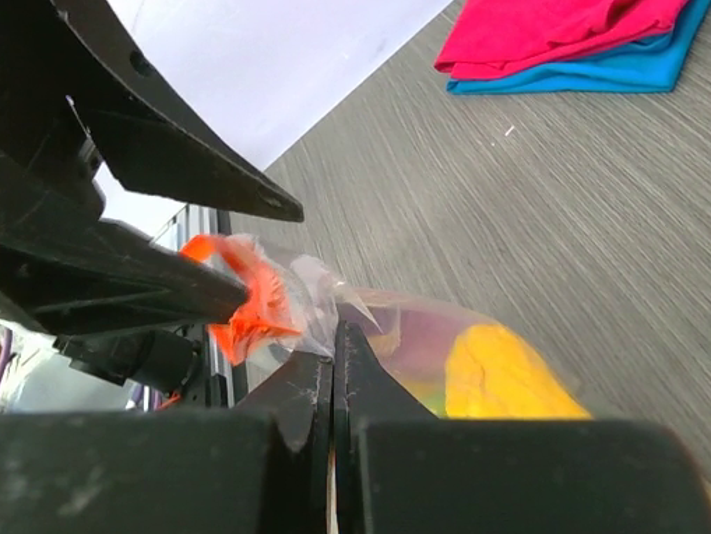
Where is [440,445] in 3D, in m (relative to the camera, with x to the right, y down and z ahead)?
(0.005, 0.011, 0.034)

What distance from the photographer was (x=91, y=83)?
0.171 metres

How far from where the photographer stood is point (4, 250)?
0.156 m

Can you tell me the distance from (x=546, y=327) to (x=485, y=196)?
0.136 metres

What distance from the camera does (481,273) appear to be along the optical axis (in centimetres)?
42.0

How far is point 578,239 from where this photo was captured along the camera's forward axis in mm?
381

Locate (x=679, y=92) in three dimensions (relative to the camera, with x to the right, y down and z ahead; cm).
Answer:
(22.8, -12.2, 38.4)

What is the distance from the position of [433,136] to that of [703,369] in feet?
1.056

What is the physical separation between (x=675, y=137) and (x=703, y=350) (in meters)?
0.153

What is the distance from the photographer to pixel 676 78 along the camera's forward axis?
387 mm

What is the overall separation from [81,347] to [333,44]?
468mm

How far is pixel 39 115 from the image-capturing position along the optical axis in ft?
0.558

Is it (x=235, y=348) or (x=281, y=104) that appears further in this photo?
(x=281, y=104)

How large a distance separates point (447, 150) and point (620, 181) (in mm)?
171

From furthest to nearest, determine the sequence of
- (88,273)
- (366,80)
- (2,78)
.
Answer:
1. (366,80)
2. (88,273)
3. (2,78)

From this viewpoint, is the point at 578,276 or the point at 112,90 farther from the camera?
the point at 578,276

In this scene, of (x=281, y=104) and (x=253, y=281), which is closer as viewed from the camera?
(x=253, y=281)

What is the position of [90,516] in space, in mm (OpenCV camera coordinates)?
(-15, 14, 31)

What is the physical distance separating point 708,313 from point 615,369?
0.059 metres

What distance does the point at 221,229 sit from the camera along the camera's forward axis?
2.382 ft

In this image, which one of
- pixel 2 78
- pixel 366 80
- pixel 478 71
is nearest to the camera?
pixel 2 78

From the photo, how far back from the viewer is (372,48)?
0.710m

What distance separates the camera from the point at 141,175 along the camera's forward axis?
0.210m
